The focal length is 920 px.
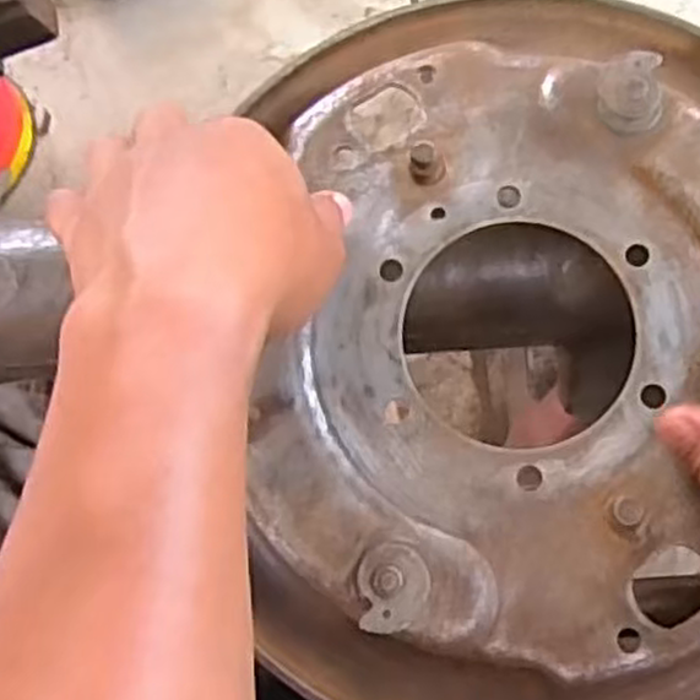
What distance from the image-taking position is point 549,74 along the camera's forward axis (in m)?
0.38

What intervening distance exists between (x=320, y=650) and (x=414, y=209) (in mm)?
176

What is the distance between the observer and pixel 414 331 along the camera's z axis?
0.41 metres

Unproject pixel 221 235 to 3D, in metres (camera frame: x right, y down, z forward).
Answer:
(-0.036, -0.033, 0.264)

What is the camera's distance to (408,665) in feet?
1.11

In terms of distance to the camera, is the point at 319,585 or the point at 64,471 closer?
the point at 64,471

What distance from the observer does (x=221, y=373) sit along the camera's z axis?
0.24m

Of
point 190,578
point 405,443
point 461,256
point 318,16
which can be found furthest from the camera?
point 318,16

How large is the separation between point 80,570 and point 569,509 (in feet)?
0.61

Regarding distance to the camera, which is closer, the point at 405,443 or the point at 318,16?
the point at 405,443

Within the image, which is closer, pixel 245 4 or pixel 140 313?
pixel 140 313

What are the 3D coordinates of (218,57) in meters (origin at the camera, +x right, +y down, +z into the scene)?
(-0.113, -0.253, 0.790)

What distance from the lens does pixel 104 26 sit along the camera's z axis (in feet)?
2.66

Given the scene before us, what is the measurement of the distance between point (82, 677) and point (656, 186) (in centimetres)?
27.5

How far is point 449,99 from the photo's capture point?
0.39 metres

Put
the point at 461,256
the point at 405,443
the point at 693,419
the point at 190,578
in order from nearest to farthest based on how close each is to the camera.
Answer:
the point at 190,578
the point at 693,419
the point at 405,443
the point at 461,256

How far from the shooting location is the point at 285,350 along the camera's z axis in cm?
36.8

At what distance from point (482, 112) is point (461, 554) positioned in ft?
0.59

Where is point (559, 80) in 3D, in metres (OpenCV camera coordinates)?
(0.089, -0.114, 0.376)

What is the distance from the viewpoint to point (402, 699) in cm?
33.9

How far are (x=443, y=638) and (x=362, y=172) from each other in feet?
0.61

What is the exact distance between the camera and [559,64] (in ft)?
1.24

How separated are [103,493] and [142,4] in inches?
26.95
